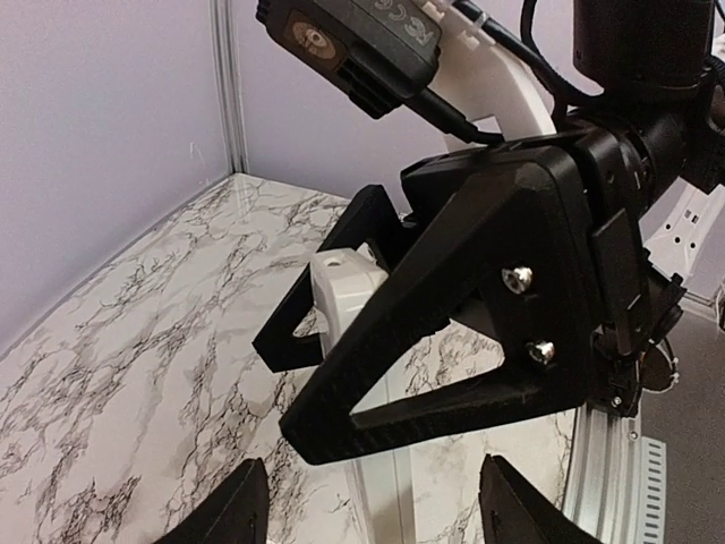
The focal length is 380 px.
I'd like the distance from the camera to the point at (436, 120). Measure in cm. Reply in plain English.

Approximately 11.3 centimeters.

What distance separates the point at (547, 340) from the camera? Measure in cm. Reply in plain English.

It's about 8.4 centimeters away.

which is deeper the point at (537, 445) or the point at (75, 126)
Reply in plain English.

The point at (75, 126) is further away.

